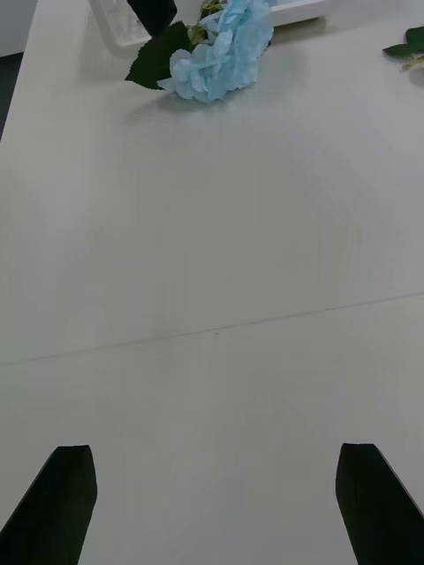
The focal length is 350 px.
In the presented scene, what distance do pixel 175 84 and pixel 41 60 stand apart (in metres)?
0.320

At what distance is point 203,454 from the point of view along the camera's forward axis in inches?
10.80

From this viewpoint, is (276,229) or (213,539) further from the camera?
(276,229)

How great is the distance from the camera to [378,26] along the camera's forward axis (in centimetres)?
49.3

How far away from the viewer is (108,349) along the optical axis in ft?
1.083

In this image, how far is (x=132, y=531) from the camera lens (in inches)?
10.16

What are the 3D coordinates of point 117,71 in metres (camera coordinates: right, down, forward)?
(-0.144, -0.341, 0.554)

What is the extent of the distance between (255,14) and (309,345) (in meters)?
0.409

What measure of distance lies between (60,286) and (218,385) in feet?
0.668

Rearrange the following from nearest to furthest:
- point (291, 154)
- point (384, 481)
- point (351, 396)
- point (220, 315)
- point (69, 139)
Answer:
point (384, 481)
point (351, 396)
point (220, 315)
point (291, 154)
point (69, 139)

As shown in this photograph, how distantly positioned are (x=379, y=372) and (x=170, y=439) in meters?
0.178

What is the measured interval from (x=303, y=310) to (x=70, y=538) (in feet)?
0.854

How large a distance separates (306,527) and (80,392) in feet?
0.694

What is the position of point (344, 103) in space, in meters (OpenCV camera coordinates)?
(0.172, -0.226, 0.432)

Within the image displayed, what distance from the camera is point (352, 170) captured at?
380 millimetres

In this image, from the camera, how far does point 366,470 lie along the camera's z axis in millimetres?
91

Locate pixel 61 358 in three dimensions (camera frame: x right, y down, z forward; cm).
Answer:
(-14.1, 7.3, 33.4)

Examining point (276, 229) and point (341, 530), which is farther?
point (276, 229)

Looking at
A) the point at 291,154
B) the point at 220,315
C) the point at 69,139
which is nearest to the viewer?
the point at 220,315

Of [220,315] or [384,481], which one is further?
[220,315]

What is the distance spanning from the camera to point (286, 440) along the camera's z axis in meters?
0.269

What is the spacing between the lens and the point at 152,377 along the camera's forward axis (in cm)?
31.0

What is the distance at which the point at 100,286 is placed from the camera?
366mm
